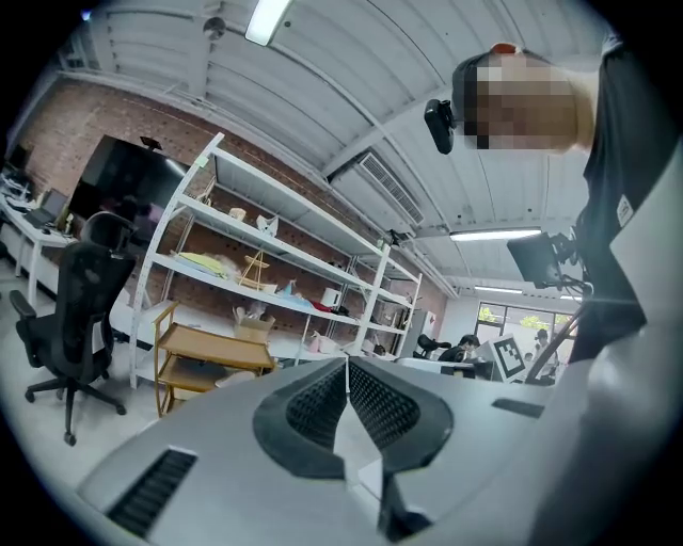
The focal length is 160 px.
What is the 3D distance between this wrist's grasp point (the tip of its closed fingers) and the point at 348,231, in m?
1.497

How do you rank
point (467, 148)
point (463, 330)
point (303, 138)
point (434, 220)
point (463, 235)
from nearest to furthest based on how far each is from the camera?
point (467, 148) → point (303, 138) → point (463, 235) → point (434, 220) → point (463, 330)

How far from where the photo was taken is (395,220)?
7.310ft

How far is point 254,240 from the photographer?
1.258 m

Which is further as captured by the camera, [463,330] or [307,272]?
[463,330]

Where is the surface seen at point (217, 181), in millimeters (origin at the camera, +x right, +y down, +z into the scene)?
(-1250, -918, 1212)

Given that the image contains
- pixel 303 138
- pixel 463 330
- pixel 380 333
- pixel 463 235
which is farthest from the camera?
pixel 463 330

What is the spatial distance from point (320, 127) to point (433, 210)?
1908 mm

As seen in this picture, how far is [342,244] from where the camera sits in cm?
202.1

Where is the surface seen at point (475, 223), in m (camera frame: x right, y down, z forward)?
(1.991, -0.772, 1.965)

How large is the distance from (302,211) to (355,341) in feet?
4.790

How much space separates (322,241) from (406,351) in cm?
254.4

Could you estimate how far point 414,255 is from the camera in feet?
9.834

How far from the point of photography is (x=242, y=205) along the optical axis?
56.89 inches

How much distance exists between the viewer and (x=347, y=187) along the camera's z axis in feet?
6.176

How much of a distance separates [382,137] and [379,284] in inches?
60.45

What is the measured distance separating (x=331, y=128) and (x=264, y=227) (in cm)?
131.9

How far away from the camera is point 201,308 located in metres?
1.259

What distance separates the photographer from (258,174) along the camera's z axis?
38.93 inches

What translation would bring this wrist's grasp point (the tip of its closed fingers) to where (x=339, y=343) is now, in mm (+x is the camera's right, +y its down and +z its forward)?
(-64, 997, 2188)

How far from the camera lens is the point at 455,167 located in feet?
4.437

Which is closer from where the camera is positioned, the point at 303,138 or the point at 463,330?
the point at 303,138

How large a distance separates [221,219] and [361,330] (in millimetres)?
1631

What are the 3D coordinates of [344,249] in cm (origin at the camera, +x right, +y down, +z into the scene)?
(0.7, -34.3, 214.9)

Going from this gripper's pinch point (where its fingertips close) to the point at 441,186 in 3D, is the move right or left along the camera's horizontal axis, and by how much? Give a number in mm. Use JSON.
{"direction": "right", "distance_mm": 1205}

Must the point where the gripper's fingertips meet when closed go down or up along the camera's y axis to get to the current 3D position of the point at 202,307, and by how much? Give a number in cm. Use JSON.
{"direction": "down", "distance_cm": 27.7}
